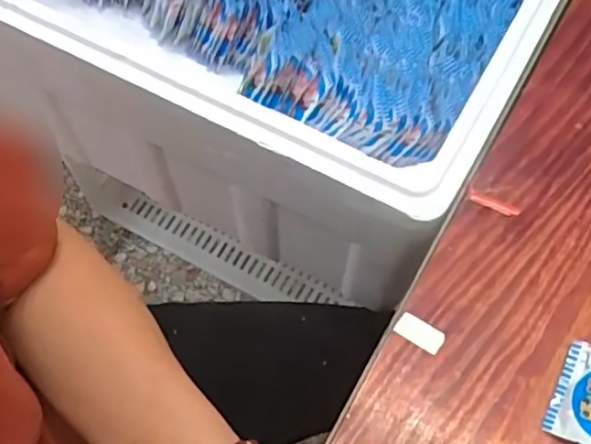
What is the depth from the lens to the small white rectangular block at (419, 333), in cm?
42.3
